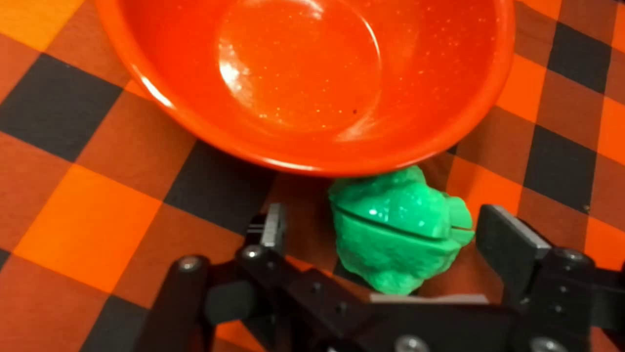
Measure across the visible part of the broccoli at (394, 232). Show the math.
True span ~ 5.4 cm
Opposite edges: (336, 243), (471, 219)
Span in pixels = sqrt((471 - 336)**2 + (243 - 219)**2) = 137 px
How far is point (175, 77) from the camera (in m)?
0.15
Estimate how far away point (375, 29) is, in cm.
19.9
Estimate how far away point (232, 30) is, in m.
0.18
